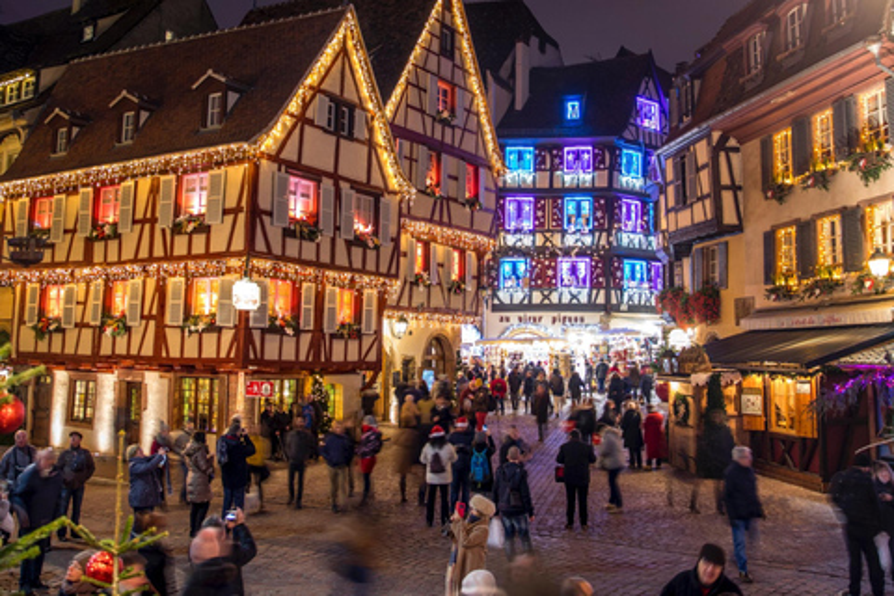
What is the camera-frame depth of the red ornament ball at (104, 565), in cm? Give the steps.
Edges: (90, 555), (121, 571)
Real span across the view ~ 25.6 cm
Span in the image = sqrt((121 - 90)**2 + (571 - 555)**2) = 35 px
Focal length ~ 800 px
Depth = focal length * real span / span in the image = 800 * 25.6 / 35 = 585.1 cm
